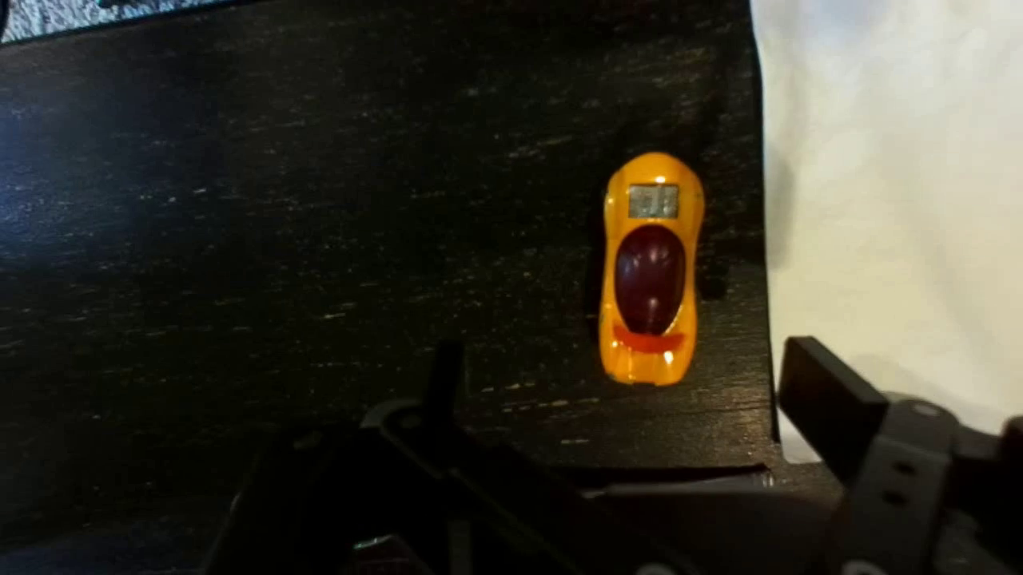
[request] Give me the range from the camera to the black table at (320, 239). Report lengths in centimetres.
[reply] Around 20.9 cm.
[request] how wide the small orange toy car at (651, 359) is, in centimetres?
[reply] Around 2.8 cm.
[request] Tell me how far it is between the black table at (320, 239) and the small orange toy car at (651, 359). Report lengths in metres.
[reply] Around 0.122 m.
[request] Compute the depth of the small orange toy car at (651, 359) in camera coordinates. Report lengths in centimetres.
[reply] Around 17.9 cm.
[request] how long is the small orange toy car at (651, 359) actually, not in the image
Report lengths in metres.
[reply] Around 0.071 m.
